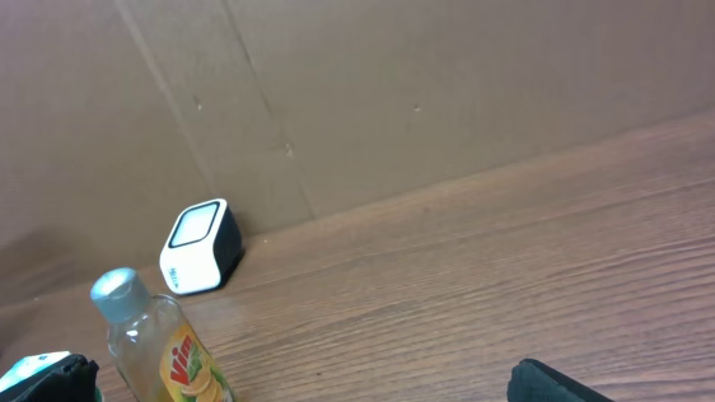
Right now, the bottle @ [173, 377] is 22.0 centimetres from the gripper tips.
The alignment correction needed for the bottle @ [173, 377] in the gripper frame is 9.7 centimetres to the left and 13.9 centimetres down.
